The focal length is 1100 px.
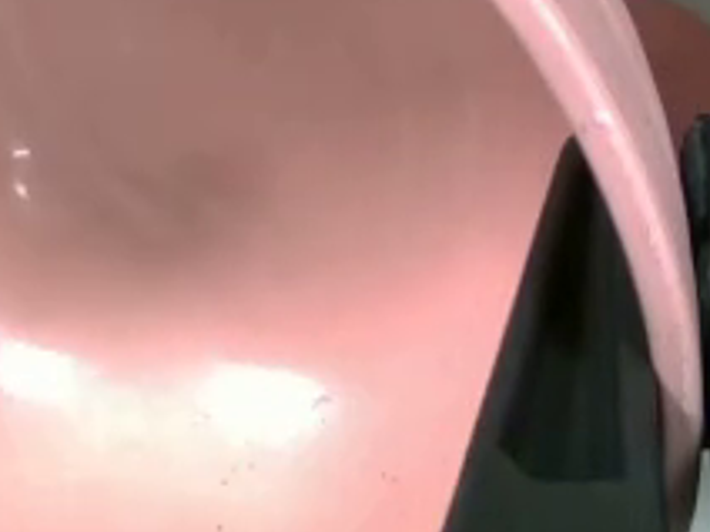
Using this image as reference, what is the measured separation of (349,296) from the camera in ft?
0.541

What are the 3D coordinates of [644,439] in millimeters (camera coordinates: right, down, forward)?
(21, 13, 78)

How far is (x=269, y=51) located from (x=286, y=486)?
0.208 ft

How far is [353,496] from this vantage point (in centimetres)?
16.2

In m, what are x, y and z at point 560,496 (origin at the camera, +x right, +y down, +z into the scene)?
(0.014, 0.016, 0.075)

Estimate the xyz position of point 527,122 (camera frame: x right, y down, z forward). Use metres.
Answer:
(0.021, -0.017, 0.133)

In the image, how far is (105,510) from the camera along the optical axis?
174 millimetres

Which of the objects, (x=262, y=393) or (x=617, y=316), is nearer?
(x=617, y=316)

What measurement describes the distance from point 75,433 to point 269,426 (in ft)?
0.095

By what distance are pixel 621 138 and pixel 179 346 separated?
0.365 ft

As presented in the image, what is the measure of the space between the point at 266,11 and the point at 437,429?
62mm

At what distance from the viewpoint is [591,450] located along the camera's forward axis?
0.259ft

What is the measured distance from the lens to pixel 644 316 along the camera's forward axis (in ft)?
0.278

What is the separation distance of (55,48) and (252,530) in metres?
0.075

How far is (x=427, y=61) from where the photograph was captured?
0.455 ft

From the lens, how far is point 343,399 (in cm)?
16.7

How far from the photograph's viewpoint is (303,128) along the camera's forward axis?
0.159m

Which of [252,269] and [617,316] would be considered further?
[252,269]

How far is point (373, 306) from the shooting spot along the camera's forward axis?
16.3 centimetres

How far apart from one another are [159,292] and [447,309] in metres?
0.048
